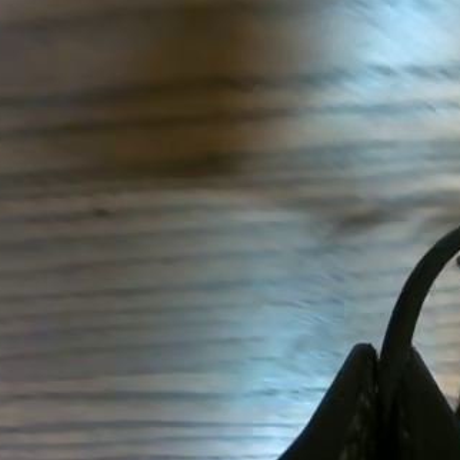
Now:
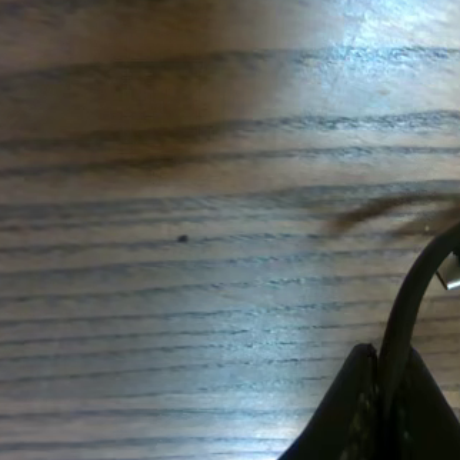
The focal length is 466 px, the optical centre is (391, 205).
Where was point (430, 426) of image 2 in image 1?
on the gripper
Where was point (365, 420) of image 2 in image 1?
on the gripper
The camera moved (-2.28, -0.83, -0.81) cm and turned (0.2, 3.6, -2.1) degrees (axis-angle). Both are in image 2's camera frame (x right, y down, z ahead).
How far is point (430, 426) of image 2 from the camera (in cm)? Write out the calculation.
Match in image 1: it moves with the camera, so can't triangulate
Estimated depth ~ 6.2 cm
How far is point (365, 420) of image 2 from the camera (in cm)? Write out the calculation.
Match in image 1: it moves with the camera, so can't triangulate
Estimated depth ~ 6.6 cm
